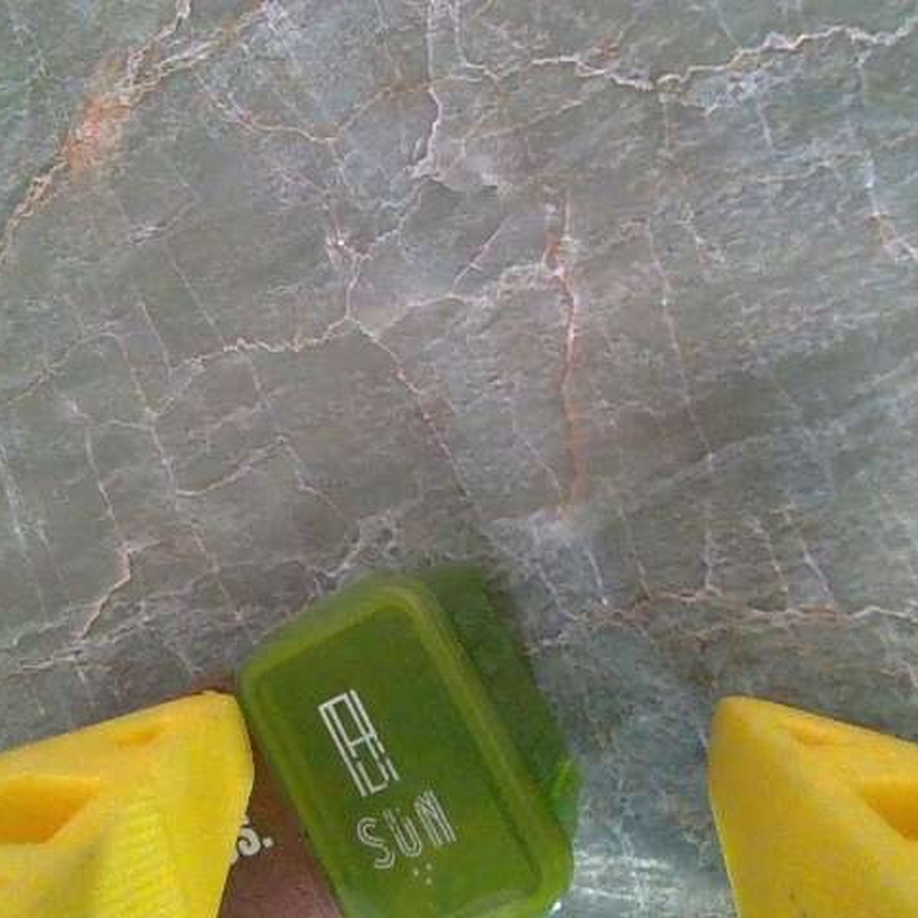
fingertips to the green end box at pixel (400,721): 10 mm
